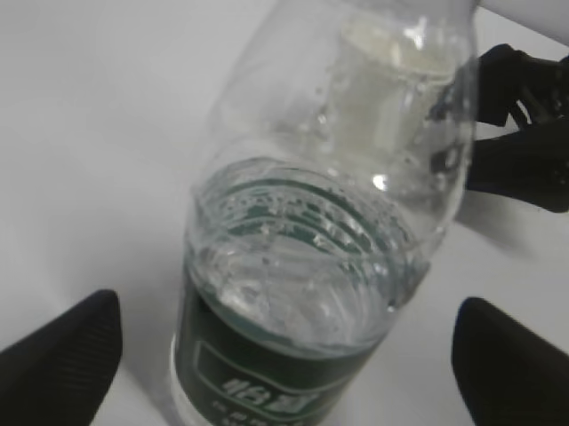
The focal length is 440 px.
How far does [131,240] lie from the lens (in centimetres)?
20.1

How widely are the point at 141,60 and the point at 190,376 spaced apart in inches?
10.55

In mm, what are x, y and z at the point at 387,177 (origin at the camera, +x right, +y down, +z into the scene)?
(64, -13, 273)

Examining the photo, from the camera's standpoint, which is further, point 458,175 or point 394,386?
point 458,175

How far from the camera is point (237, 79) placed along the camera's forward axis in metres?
0.337

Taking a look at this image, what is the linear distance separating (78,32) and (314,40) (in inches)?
8.08

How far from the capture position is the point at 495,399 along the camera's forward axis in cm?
9.9

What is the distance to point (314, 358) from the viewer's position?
9.5 cm

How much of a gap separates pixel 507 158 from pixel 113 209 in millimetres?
208

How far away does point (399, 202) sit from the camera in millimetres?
263

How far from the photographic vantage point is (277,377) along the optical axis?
0.101m

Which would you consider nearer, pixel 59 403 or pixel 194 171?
pixel 59 403

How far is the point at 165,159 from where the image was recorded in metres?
0.249

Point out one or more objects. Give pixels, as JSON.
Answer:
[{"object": "bottle", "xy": [302, 266]}]

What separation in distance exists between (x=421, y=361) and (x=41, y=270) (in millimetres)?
163

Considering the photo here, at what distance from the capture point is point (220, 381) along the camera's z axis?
0.363ft

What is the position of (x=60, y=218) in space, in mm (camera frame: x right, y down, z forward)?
(-103, 9, 203)
